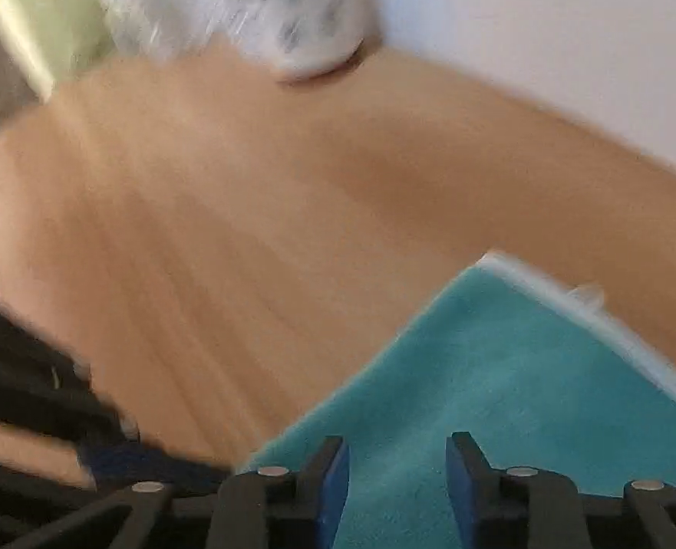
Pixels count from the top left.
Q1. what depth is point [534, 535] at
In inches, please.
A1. about 2.8 in

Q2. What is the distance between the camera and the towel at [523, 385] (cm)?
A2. about 17.2 cm

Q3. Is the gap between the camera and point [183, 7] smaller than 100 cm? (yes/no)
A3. yes

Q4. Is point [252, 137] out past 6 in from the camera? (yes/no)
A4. yes

